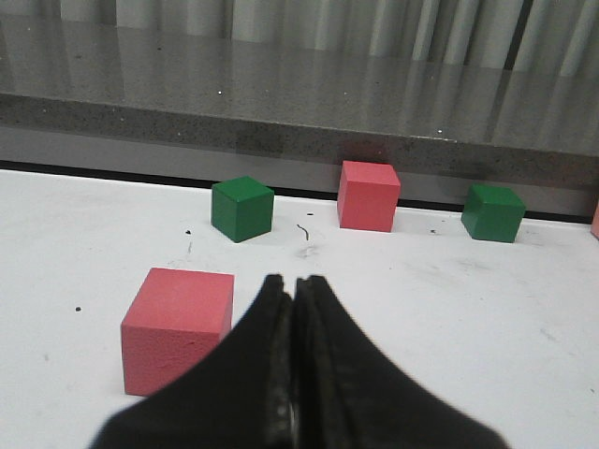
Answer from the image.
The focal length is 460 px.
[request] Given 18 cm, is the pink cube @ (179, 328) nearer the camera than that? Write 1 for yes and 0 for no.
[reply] 0
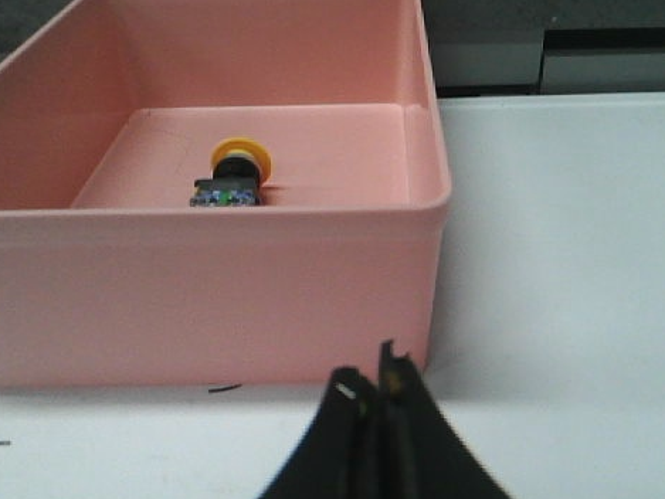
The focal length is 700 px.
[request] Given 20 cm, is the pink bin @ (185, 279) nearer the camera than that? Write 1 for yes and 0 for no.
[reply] 0
